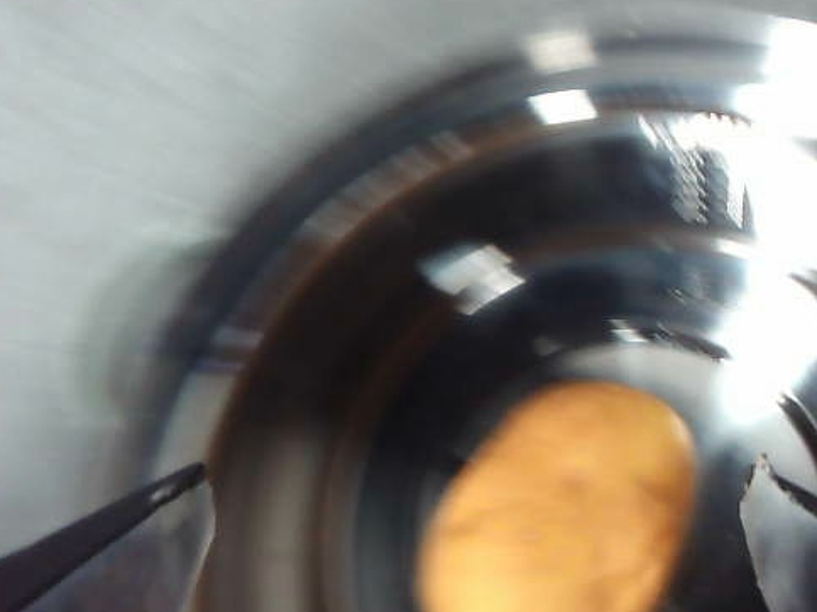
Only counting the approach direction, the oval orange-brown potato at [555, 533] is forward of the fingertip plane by 3.9 cm.
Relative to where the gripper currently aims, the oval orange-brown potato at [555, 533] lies 1.8 cm right and 3.8 cm down.
